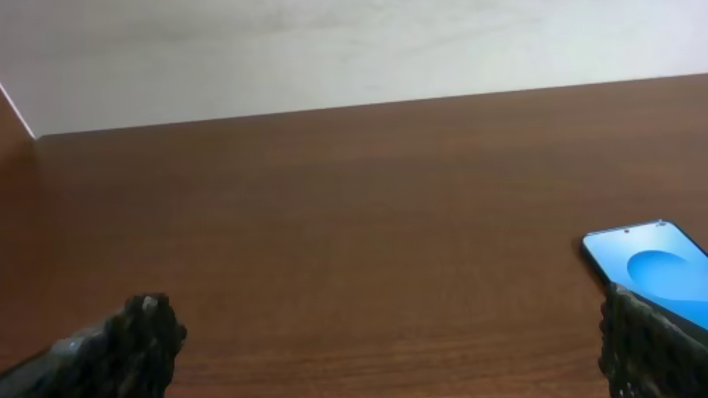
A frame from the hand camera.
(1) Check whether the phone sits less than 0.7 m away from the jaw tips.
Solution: Yes.
